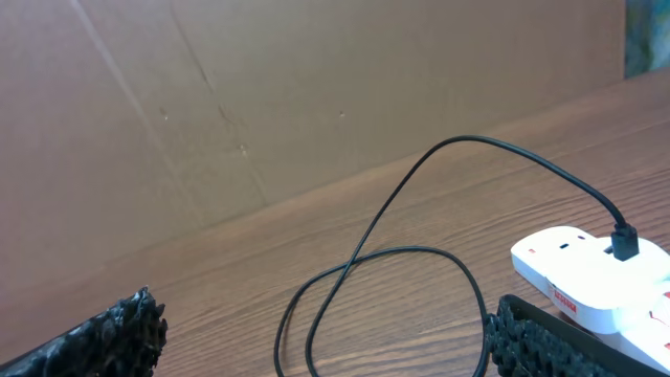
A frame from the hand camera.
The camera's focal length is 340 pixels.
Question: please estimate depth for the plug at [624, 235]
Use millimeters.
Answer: The plug at [624, 235] sits about 215 millimeters away.

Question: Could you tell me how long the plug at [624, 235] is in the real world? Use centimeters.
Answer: 2.3 centimeters.

